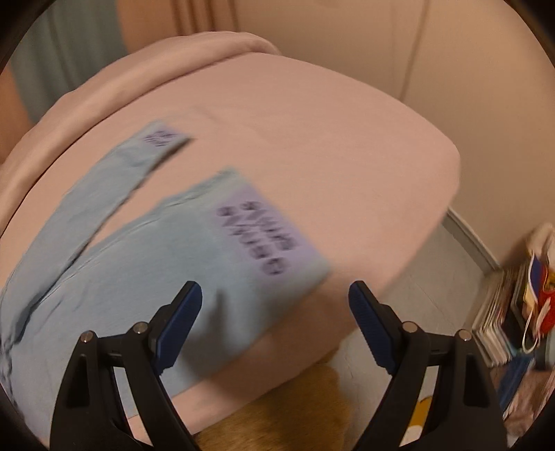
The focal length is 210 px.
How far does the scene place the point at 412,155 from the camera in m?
0.22

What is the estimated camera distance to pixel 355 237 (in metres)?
0.17

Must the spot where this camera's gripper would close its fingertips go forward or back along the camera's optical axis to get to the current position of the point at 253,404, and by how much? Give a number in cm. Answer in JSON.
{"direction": "back", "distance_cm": 2.1}

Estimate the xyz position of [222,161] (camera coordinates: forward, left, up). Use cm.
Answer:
(21.4, 5.9, 6.9)

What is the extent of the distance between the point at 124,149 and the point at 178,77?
0.31 m

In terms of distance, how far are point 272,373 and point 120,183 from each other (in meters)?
0.26

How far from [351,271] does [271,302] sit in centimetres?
6.4

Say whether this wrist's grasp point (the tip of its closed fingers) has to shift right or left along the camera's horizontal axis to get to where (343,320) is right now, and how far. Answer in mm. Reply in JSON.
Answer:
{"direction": "right", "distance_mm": 45}

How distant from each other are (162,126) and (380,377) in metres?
0.84

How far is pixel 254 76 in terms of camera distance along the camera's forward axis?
0.34 metres

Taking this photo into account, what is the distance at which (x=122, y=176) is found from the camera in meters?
0.21

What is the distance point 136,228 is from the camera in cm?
17.1

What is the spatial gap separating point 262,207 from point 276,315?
0.291 ft

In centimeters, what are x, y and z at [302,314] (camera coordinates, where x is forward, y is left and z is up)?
(13.8, -1.7, -6.1)

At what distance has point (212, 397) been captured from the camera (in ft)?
0.35

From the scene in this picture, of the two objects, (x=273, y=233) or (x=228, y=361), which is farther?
(x=273, y=233)

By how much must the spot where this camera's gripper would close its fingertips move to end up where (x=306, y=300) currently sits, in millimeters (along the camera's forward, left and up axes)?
(13, -19, -15)

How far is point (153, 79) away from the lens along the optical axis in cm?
38.9

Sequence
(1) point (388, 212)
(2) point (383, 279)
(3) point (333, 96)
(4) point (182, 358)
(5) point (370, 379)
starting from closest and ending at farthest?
(4) point (182, 358) < (2) point (383, 279) < (1) point (388, 212) < (3) point (333, 96) < (5) point (370, 379)

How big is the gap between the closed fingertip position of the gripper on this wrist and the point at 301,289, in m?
0.02

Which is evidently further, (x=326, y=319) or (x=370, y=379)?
(x=370, y=379)

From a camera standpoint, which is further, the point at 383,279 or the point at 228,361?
the point at 383,279

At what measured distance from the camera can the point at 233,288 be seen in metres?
0.14

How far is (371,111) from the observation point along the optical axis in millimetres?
271

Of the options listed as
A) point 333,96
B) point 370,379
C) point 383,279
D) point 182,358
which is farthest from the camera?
point 370,379

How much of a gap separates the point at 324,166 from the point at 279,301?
0.456 feet

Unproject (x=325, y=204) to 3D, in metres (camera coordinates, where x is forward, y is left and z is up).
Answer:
(0.183, -0.042, 0.019)
